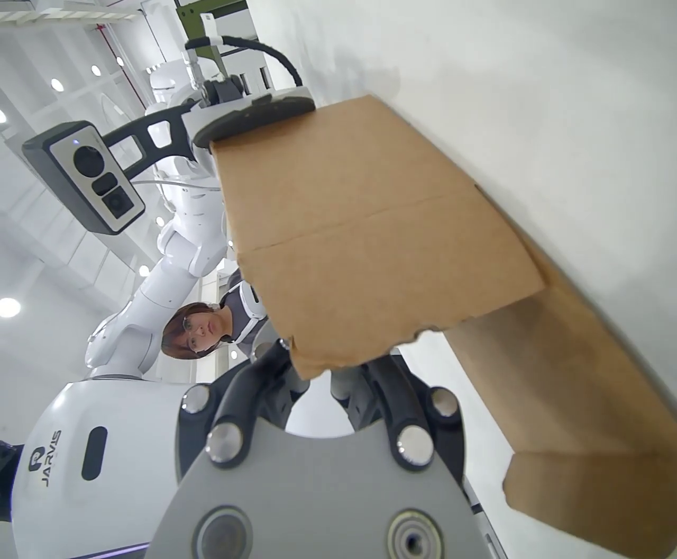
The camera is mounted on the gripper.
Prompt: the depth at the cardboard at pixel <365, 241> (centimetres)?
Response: I'd say 7.4 cm.

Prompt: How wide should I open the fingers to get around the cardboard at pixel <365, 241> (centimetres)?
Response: Best guess: 7.7 cm.

